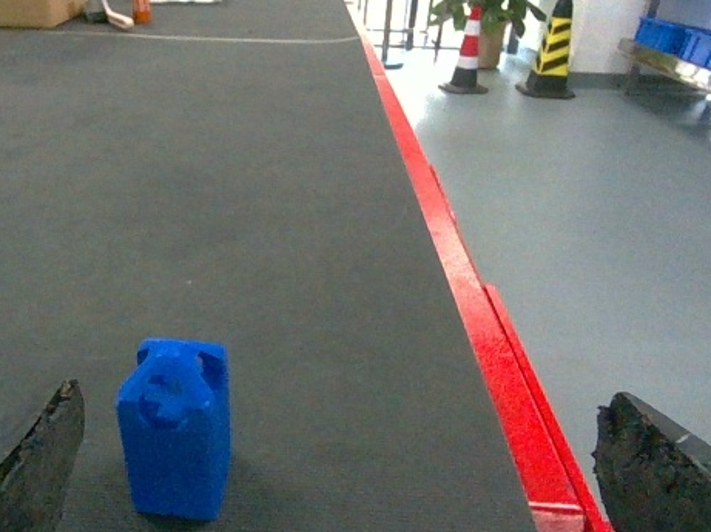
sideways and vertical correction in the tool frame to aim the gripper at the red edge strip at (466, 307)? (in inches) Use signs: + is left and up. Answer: -5.5, -8.9
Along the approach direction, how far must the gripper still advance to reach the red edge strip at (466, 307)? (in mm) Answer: 332
